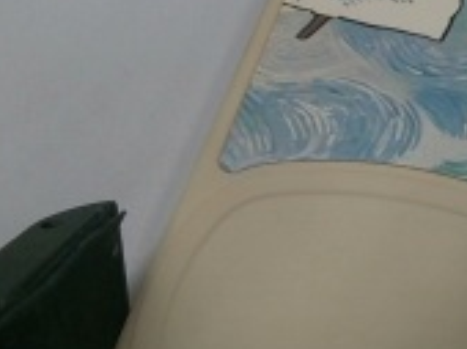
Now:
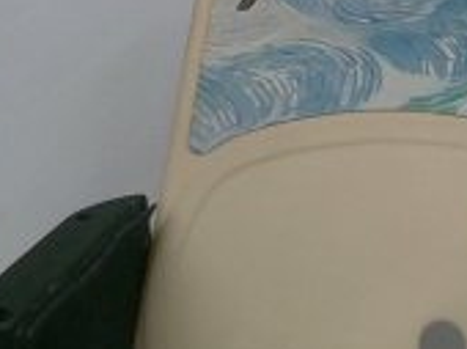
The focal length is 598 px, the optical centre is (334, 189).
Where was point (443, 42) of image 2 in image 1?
moved
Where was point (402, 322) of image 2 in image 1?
moved
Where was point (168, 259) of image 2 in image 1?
moved
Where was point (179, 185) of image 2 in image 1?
moved
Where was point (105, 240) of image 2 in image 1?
on the gripper
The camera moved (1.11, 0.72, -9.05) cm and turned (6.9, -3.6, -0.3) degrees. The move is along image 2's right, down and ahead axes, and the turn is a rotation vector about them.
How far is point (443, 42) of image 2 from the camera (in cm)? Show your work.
Same point in image 1: it moved, so can't triangulate
Estimated depth ~ 9.7 cm
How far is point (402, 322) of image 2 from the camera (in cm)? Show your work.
Same point in image 1: it moved, so can't triangulate
Estimated depth ~ 7.8 cm
